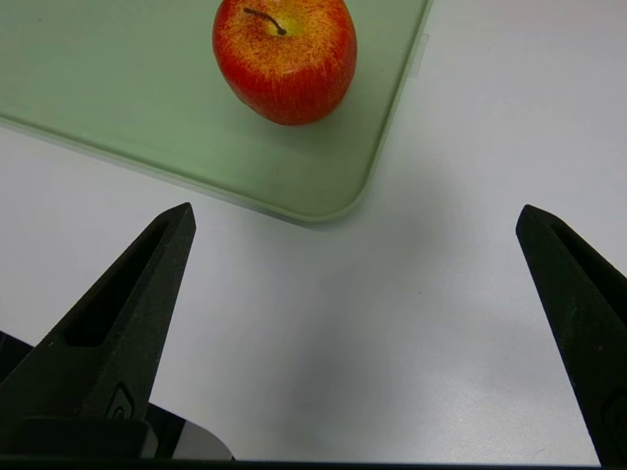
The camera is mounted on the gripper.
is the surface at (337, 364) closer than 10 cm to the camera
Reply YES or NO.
NO
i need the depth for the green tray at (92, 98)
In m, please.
That's 0.312 m.
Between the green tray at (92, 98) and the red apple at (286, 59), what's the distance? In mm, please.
About 181 mm apart.
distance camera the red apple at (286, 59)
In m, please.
About 0.211 m from the camera.
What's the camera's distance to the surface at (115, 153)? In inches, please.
11.9 in, roughly.
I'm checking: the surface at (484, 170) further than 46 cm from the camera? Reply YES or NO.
NO
